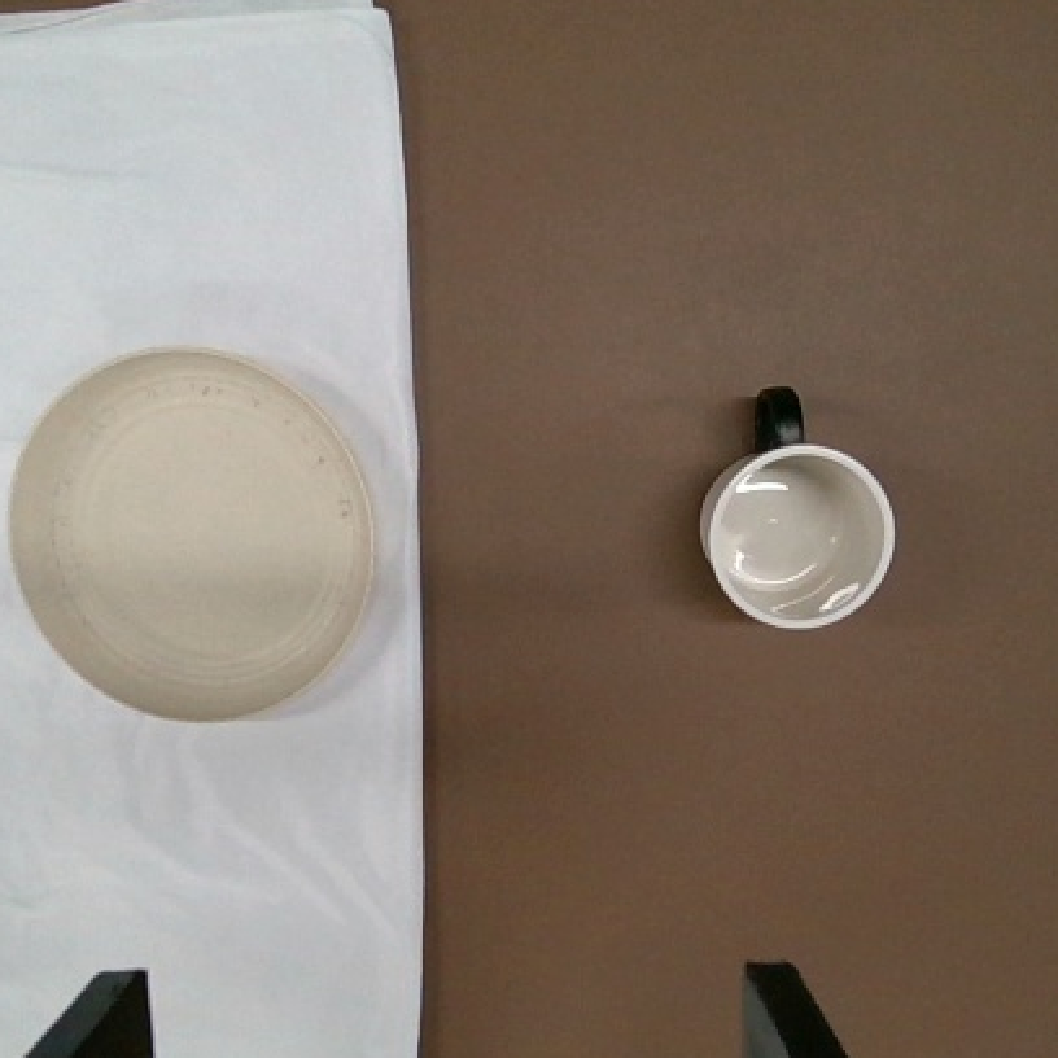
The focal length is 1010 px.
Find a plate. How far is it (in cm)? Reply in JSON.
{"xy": [193, 543], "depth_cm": 62.4}
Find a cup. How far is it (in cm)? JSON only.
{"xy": [799, 517], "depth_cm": 59.5}
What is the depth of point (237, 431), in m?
0.609
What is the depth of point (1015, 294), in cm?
56.9
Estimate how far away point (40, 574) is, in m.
0.619
